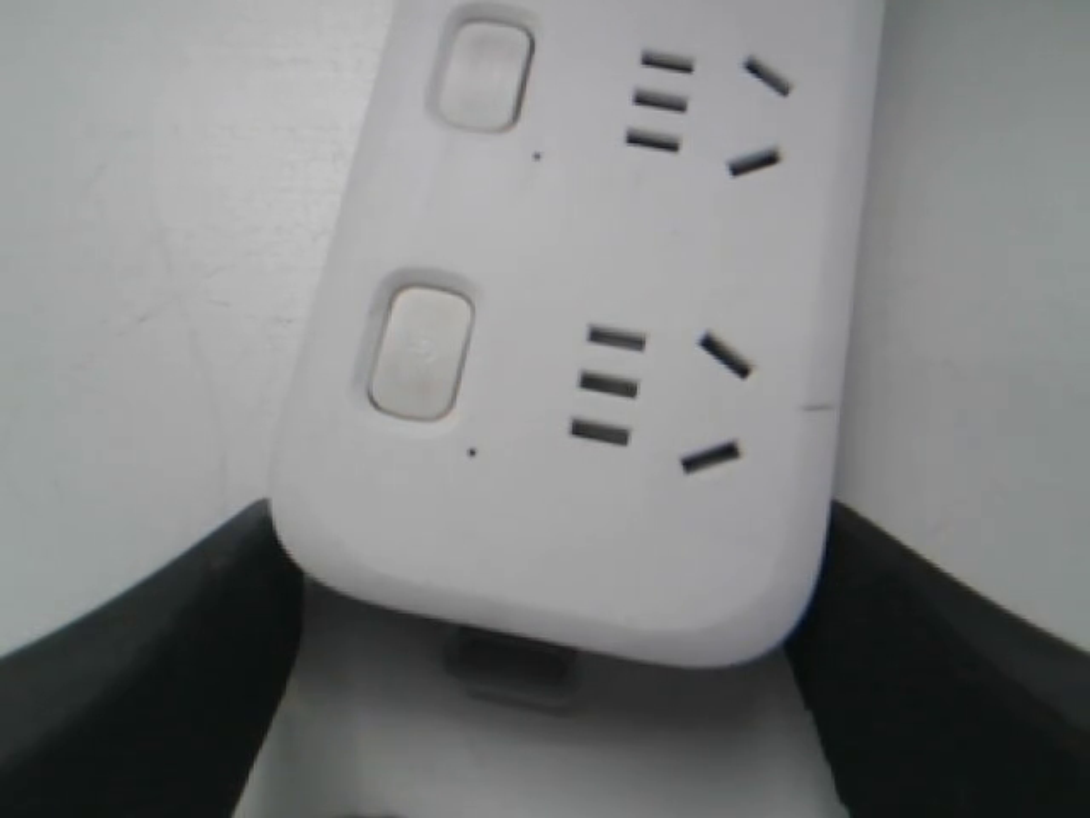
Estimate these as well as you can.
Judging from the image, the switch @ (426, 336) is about 1.5 cm long.
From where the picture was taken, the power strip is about 9.4 cm away.
